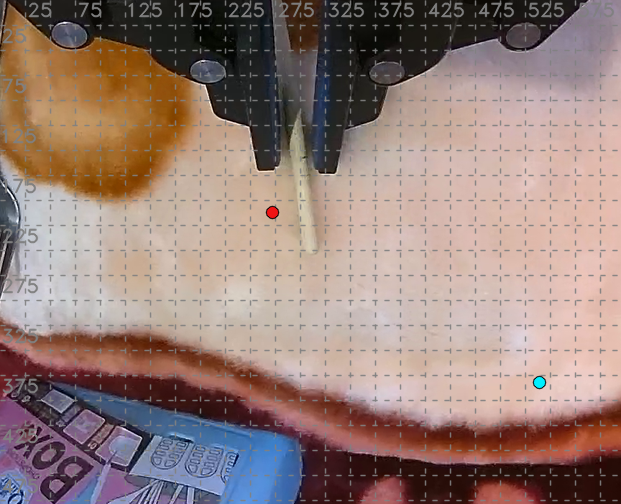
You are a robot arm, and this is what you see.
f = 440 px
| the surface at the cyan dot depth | 137 mm |
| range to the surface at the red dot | 138 mm |
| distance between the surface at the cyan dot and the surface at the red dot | 109 mm |
